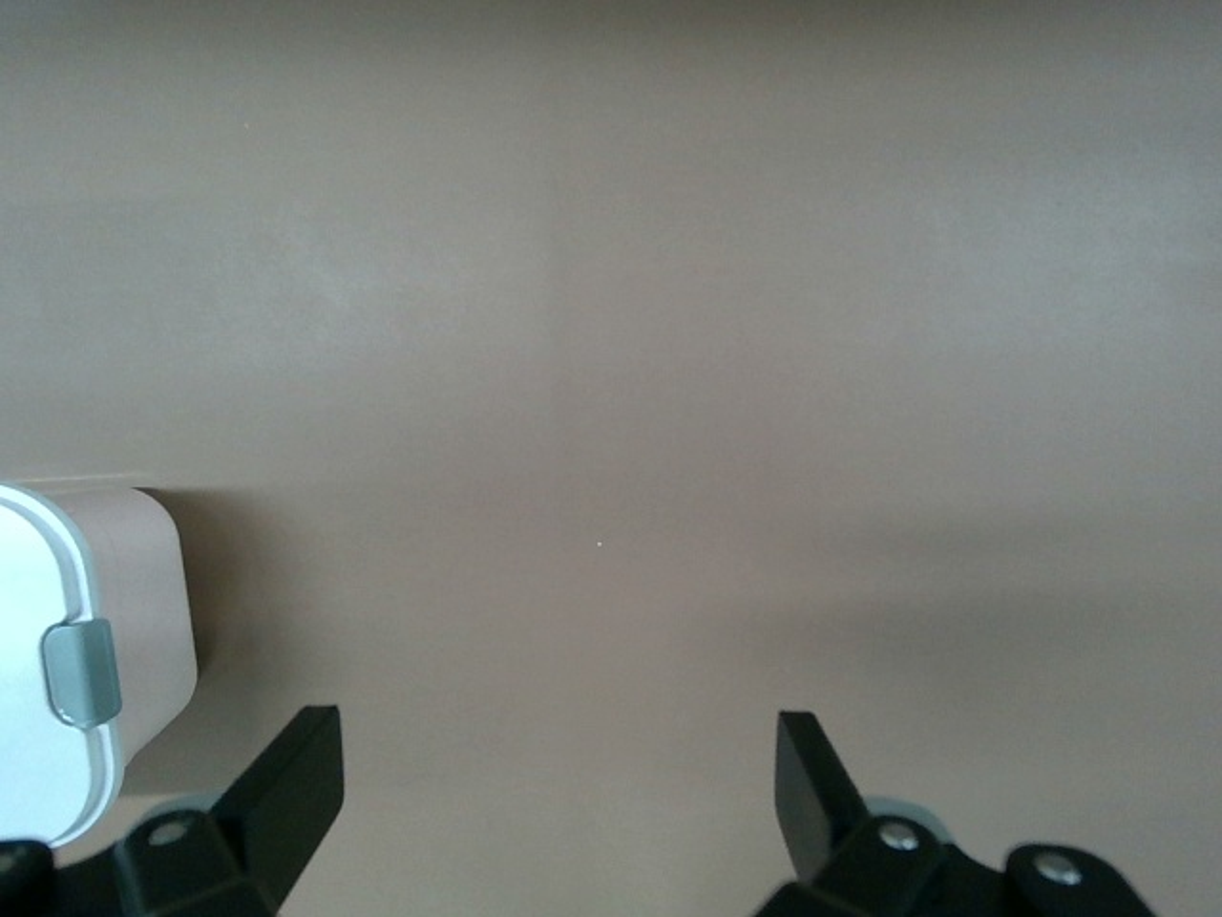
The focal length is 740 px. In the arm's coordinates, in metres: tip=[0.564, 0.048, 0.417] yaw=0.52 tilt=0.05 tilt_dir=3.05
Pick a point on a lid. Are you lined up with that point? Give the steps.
Lid: at (62, 755)
Going straight down, the gripper lands at: (617, 489)
Offset right in the picture ≈ -0.337 m
Offset up in the picture ≈ -0.139 m
Picture right, in the arm's axes = (cos(yaw), sin(yaw)) = (cos(0.52), sin(0.52)) = (0.868, 0.497)
Picture up, in the arm's axes = (-sin(yaw), cos(yaw)) = (-0.497, 0.868)
Move = offset right × picture right + offset up × picture up = -0.337 × (0.868, 0.497) + (-0.139) × (-0.497, 0.868) = (-0.223, -0.288) m
New position = tip + move = (0.564, 0.048) + (-0.223, -0.288) = (0.341, -0.240) m
Distance to move = √((-0.223)² + (-0.288)²) = 0.364 m
Lined up (within 0.02 m)? 0.364 ≥ 0.02, so no
